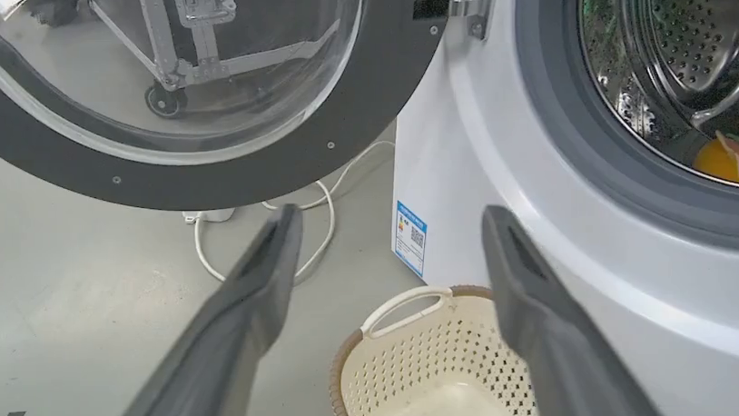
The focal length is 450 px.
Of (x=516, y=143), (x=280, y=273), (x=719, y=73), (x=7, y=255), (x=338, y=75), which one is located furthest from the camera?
(x=7, y=255)

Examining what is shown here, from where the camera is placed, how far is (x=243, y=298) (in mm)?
84

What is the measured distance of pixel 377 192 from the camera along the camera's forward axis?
91.5 centimetres

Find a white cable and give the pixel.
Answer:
[331, 217]

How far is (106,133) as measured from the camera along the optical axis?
0.356 metres

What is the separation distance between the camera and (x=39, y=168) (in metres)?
0.398

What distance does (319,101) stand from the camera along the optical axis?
1.137 ft

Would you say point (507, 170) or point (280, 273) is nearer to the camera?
point (280, 273)

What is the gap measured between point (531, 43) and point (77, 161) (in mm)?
424

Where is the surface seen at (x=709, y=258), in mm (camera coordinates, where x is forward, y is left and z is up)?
(330, -260, -39)

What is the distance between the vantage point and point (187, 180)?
0.446 metres

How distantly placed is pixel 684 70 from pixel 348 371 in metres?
0.628

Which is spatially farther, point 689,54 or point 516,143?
point 689,54

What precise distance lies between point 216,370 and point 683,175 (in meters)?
0.415

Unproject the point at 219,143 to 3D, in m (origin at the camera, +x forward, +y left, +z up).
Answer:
(0.357, 0.121, 0.052)

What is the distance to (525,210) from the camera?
0.462m

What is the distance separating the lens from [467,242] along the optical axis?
0.552m

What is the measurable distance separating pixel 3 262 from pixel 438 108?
778mm
